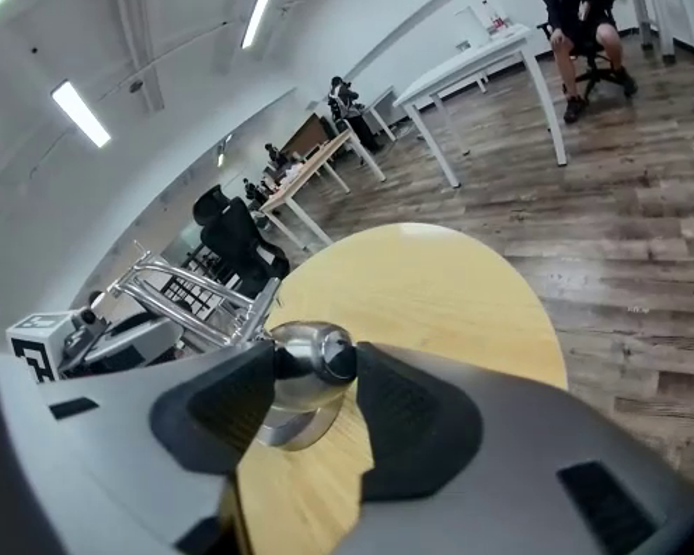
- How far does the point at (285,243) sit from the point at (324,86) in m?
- 3.6m
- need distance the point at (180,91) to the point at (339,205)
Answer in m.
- 3.8m
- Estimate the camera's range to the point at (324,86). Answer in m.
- 3.4m
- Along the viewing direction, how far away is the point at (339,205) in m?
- 2.8m
